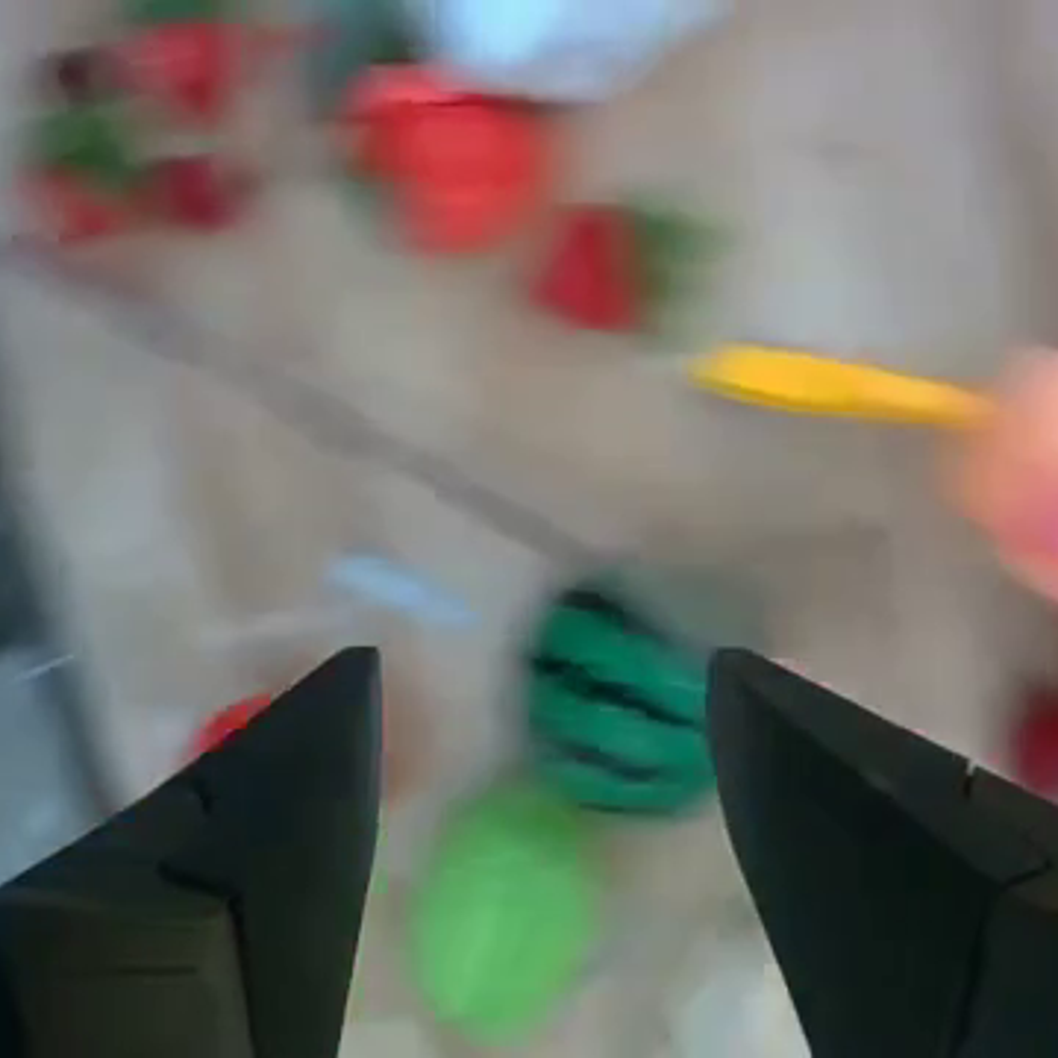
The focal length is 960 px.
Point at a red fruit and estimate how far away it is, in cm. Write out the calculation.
Location: (589, 277)
Edge pixels: (586, 207), (586, 327)
Size in pixels = 327 - 207 = 120 px
True size: about 2.8 cm
Distance = focal length * true size / size in pixels = 960 * 2.8 / 120 = 22.4 cm
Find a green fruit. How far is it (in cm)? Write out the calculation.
Location: (504, 915)
Edge pixels: (427, 875), (585, 953)
Size in pixels = sqrt((585 - 427)^2 + (953 - 875)^2) = 176 px
True size: about 5.2 cm
Distance = focal length * true size / size in pixels = 960 * 5.2 / 176 = 28.4 cm
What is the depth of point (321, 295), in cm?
28.7
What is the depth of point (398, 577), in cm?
29.2
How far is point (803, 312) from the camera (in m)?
0.24
